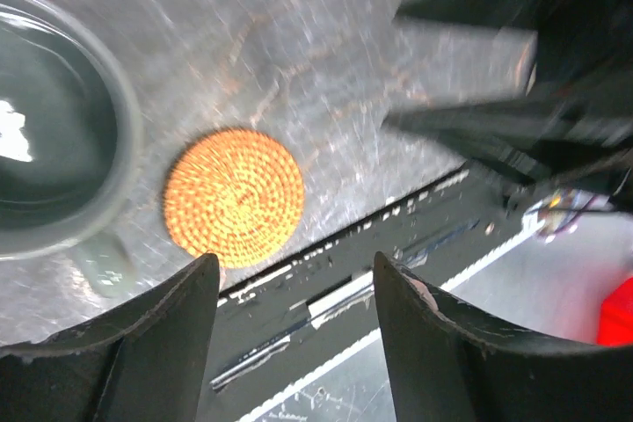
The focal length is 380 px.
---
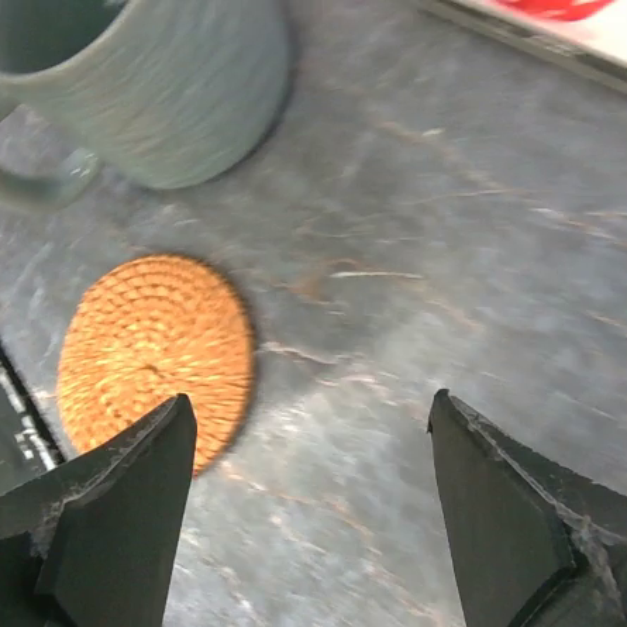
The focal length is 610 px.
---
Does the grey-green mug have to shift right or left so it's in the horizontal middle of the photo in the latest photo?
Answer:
right
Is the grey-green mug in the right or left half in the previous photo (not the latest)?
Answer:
left
